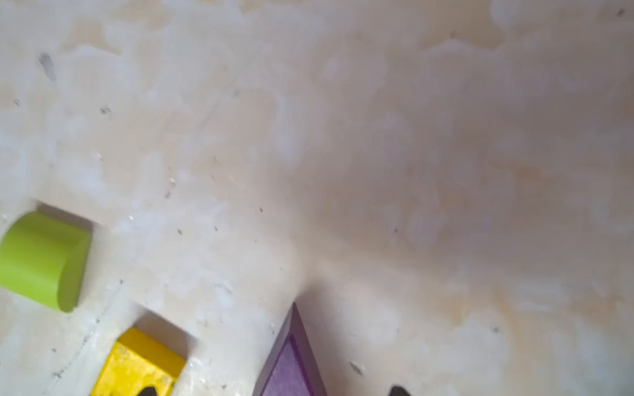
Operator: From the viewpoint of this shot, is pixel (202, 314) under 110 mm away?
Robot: nope
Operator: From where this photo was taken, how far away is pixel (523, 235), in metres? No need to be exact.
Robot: 0.16 m
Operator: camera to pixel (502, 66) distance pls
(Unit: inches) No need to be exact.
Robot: 6 in
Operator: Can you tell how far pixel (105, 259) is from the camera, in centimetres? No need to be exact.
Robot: 15 cm
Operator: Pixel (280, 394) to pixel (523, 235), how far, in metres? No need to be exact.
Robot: 0.11 m
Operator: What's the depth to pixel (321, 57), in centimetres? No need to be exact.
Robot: 15 cm
